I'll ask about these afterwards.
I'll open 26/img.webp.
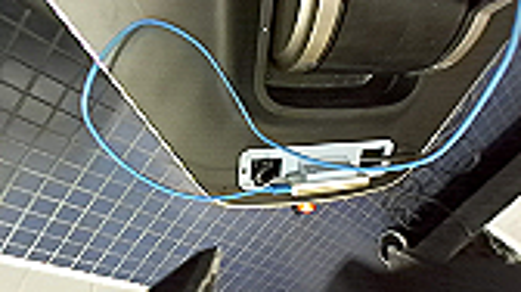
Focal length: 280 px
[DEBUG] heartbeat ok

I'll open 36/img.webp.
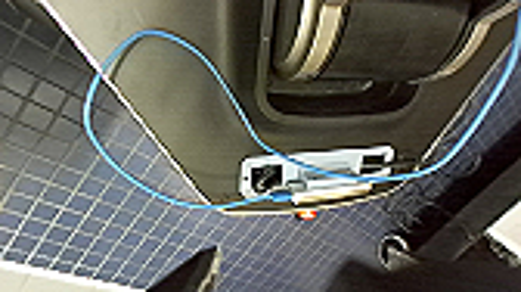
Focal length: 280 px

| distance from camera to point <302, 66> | 9 inches |
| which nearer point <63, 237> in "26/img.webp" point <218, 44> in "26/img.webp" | Point <218, 44> in "26/img.webp" |
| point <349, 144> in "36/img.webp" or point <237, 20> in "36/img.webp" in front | Point <237, 20> in "36/img.webp" |
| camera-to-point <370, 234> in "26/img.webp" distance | 43 inches |
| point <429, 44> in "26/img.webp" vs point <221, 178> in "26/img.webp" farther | Point <221, 178> in "26/img.webp" |
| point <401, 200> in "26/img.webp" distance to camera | 41 inches |
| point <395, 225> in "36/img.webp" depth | 43 inches |
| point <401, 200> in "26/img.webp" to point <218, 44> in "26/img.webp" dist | 40 inches |
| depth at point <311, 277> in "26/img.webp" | 44 inches |
